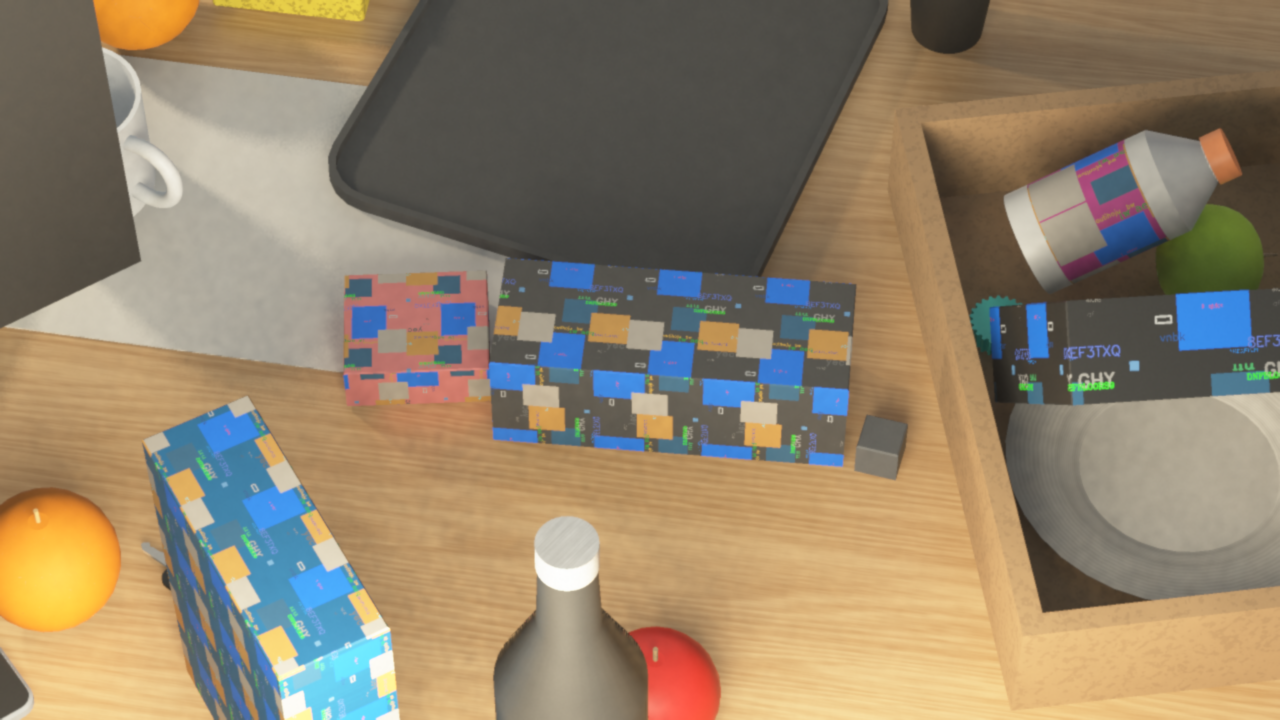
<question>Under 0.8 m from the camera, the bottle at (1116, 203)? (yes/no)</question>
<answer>No</answer>
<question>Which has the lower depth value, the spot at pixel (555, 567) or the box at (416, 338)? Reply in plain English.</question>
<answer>The spot at pixel (555, 567) is the nearer one.</answer>
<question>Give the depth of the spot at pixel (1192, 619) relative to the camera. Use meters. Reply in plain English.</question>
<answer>I'd estimate 1.80 m.</answer>
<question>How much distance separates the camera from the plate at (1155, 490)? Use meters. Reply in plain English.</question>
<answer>The camera is 1.93 m from the plate at (1155, 490).</answer>
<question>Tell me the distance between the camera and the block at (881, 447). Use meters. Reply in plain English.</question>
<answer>I'd estimate 1.93 m.</answer>
